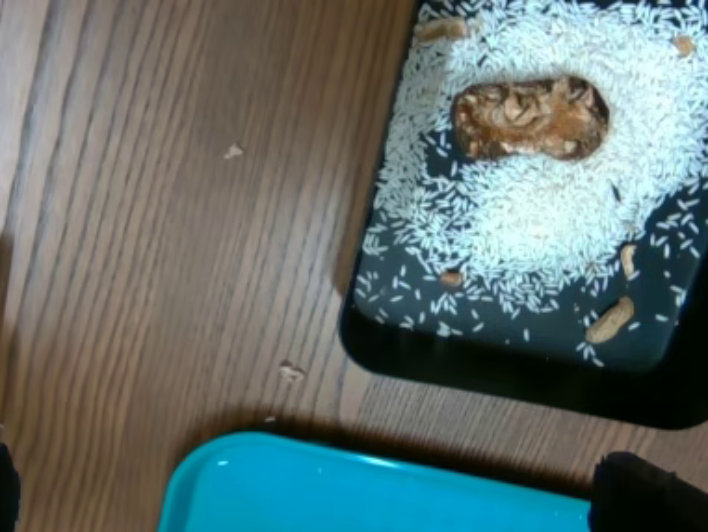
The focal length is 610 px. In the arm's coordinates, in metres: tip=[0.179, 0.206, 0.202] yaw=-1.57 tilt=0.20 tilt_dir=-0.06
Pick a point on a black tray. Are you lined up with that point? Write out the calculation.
Black tray: at (666, 389)
Spot straight below the gripper: (300, 221)
Gap right in the picture: about 0.188 m
Gap up in the picture: about -0.082 m
Picture right, in the arm's axes = (cos(yaw), sin(yaw)) = (cos(-1.57), sin(-1.57)) = (0.001, -1.000)
Picture up, in the arm's axes = (-sin(yaw), cos(yaw)) = (1.000, 0.001)
Move = gap right * picture right + gap up * picture up = 0.188 * (0.001, -1.000) + (-0.082) * (1.000, 0.001) = (-0.082, -0.188) m
New position = tip + move = (0.179, 0.206) + (-0.082, -0.188) = (0.097, 0.018) m
Length of the move = sqrt((-0.082)^2 + (-0.188)^2) = 0.205 m
Lined up (within 0.02 m)? 0.205 >= 0.02, so no
